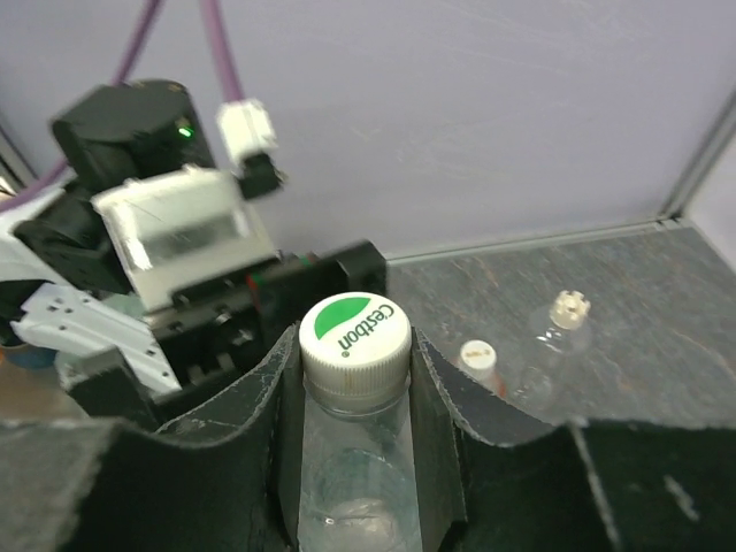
Operator: Using depth, how far is the point at [340, 79] from the point at [144, 137]?
Robot: My estimate is 415 mm.
Operator: What's the z-distance of the point at [144, 137] from the camera?
Robot: I'd say 204 mm.
Operator: Compute the depth of the point at [470, 117] in camera coordinates.
Robot: That's 637 mm.
Operator: I want to know how far the point at [672, 419] is from the point at [588, 159].
Robot: About 407 mm apart.
Operator: How much more distant than the point at [170, 171] is the point at [340, 79]?
Robot: Around 348 mm, I think.
Operator: Distance of the point at [588, 159] from the lens?
Robot: Maybe 727 mm.
Operator: Looking at this photo, would you say the point at [441, 380] is nearer to the camera than the point at [672, 419]? Write 1 for yes and 0 for no.
Robot: 1
